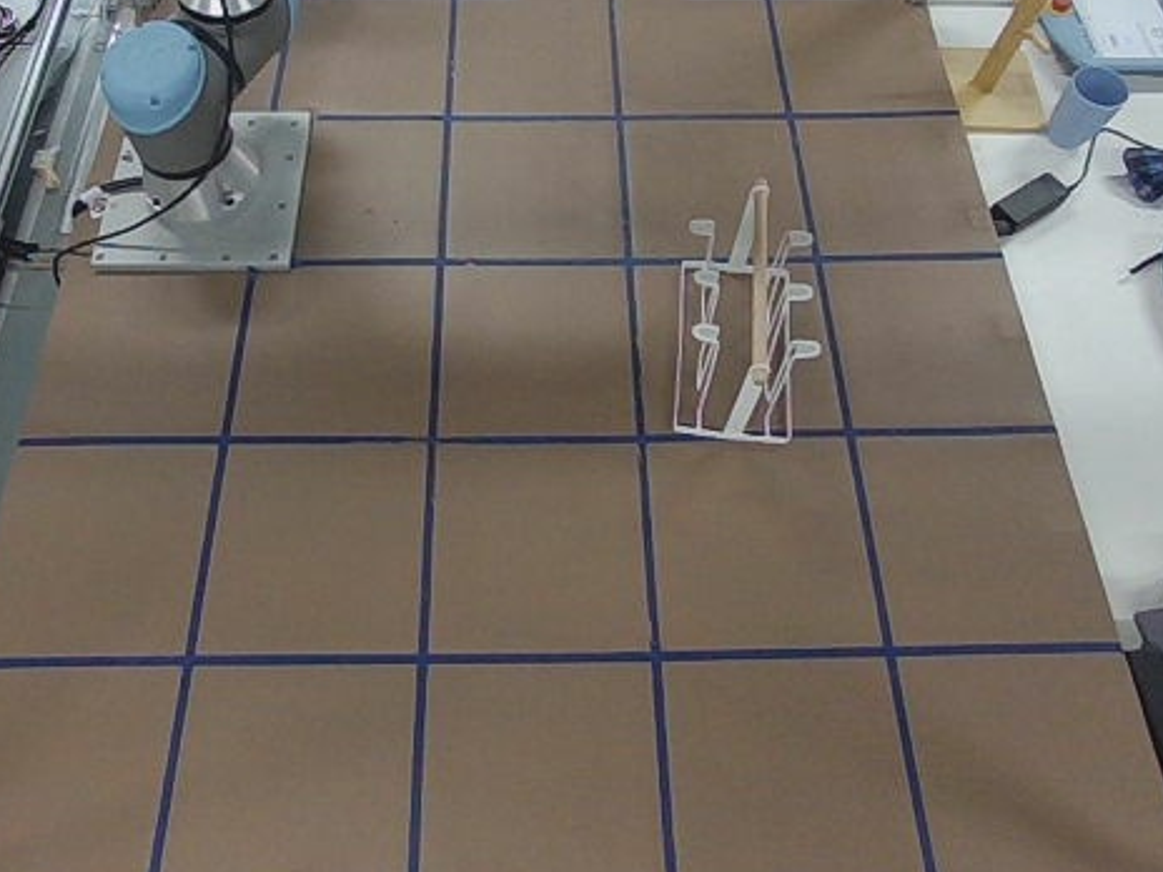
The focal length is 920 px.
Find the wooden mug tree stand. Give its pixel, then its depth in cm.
(1003, 81), 139.6 cm
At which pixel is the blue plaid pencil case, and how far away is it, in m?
(1156, 174), 1.303 m
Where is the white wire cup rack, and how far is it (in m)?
(730, 354), 1.112 m
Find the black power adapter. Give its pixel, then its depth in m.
(1046, 191), 1.303 m
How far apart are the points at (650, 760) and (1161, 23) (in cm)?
135.6
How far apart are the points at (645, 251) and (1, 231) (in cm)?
157.2
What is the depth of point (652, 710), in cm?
92.0
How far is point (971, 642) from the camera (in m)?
0.951
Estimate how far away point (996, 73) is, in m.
1.382
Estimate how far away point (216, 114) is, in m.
1.083
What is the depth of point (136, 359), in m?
1.114
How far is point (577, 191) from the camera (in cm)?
123.5
